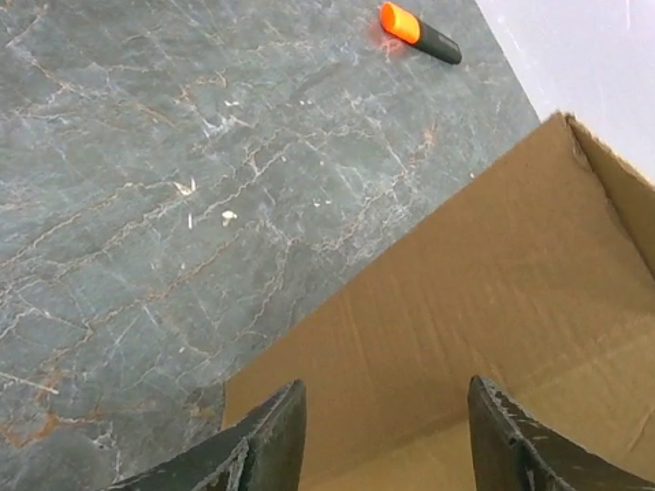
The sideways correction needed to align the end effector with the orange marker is 0.5 centimeters right.
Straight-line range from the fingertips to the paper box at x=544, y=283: 5.1 centimeters.
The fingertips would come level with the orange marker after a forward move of 40.5 centimeters.
